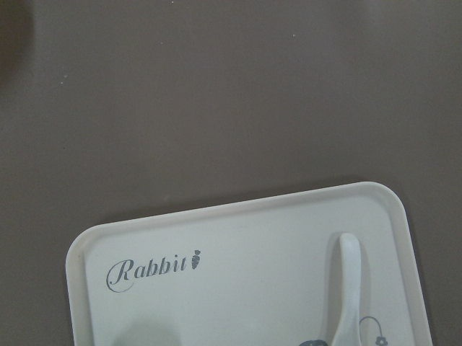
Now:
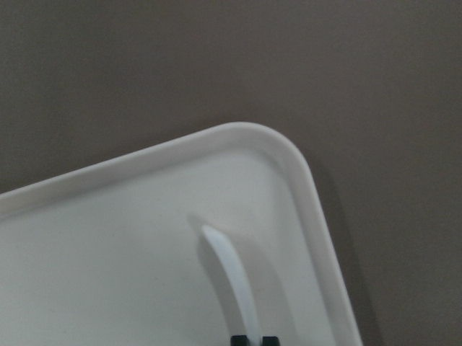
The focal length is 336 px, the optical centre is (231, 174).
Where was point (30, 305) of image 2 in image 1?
[240, 267]
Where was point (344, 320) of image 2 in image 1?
[413, 292]
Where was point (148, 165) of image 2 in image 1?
[316, 197]
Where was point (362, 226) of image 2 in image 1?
[424, 244]
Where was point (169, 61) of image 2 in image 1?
[330, 142]
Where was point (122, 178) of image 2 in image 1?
[300, 202]
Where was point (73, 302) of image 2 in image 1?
[265, 268]
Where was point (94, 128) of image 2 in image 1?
[285, 173]
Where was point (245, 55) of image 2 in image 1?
[371, 145]
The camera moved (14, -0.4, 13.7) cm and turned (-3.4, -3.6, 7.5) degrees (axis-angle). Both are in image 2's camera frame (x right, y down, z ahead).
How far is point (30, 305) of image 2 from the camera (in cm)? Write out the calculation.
In image 1: (240, 267)
Lens distortion: small
With the camera's turn undone = (240, 267) rotated by (3.4, 3.6, -7.5) degrees = (272, 243)
Disparity in x = 272 - 30 = 242 px
Pixels from centre = 272 - 231 = 41 px
Depth = (focal length * move right - pixels from centre * move ahead) / disparity = (336 * 14 - 41 * 13.7) / 242 = (4704 - 561.7) / 242 = 4142.3 / 242 = 17.1 cm
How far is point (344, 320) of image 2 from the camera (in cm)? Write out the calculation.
In image 1: (413, 292)
Lens distortion: small
With the camera's turn undone = (413, 292) rotated by (3.4, 3.6, -7.5) degrees = (451, 248)
Disparity in x = 451 - 344 = 107 px
Pixels from centre = 451 - 231 = 220 px
Depth = (focal length * move right - pixels from centre * move ahead) / disparity = (336 * 14 - 220 * 13.7) / 107 = (4704 - 3014) / 107 = 1690 / 107 = 15.8 cm
